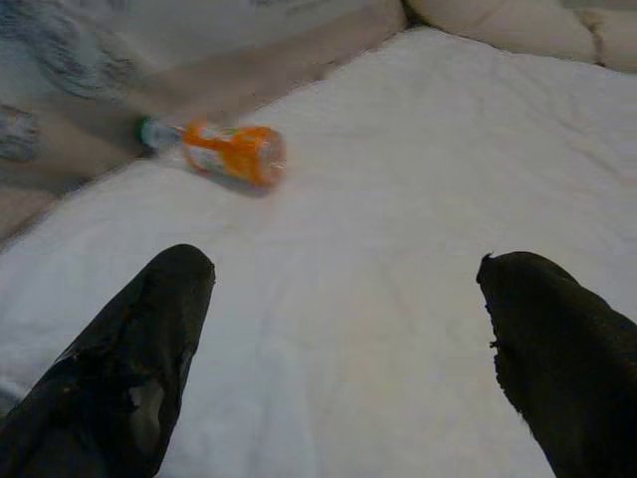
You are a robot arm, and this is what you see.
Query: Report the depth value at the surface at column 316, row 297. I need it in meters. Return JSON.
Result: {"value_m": 0.314}
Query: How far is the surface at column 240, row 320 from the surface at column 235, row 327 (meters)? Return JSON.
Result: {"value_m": 0.006}
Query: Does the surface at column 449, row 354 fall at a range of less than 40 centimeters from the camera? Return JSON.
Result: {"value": true}
